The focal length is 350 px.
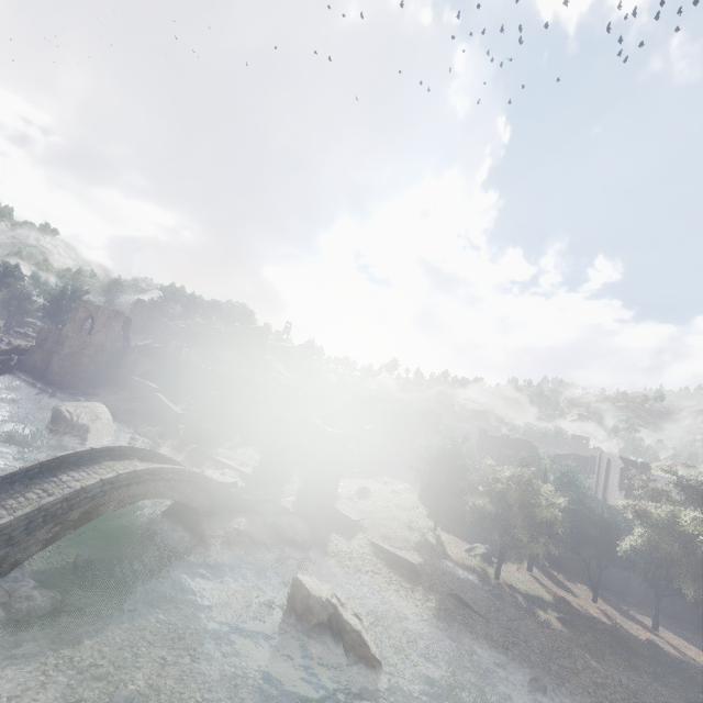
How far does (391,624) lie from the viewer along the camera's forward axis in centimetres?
1894

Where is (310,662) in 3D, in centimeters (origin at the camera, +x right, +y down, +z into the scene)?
(-176, 1327, 1498)

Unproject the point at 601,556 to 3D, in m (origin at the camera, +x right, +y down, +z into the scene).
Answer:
(19.54, 16.02, 27.48)

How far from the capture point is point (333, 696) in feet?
46.0

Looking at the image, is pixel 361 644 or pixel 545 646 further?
pixel 545 646

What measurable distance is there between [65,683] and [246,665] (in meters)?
6.09

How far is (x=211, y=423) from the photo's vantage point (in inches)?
1874

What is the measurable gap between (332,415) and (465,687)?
2849cm

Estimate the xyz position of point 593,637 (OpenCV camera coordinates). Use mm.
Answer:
(14804, 17490, 21484)

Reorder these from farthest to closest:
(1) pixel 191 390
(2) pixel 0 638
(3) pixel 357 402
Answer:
(3) pixel 357 402
(1) pixel 191 390
(2) pixel 0 638

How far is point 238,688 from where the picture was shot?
1292 centimetres

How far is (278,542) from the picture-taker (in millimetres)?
22625

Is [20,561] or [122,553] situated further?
[122,553]

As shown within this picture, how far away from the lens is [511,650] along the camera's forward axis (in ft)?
61.6

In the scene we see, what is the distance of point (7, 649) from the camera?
1132 centimetres

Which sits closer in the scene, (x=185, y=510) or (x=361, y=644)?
(x=361, y=644)

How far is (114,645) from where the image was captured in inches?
508

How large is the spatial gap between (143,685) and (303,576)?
808 cm

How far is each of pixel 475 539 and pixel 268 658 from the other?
2390 cm

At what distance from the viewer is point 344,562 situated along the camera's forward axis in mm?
22766

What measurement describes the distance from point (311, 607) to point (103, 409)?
32.9 meters

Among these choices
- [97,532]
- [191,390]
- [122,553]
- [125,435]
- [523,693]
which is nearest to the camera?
[523,693]

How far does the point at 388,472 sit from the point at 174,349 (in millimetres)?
41103
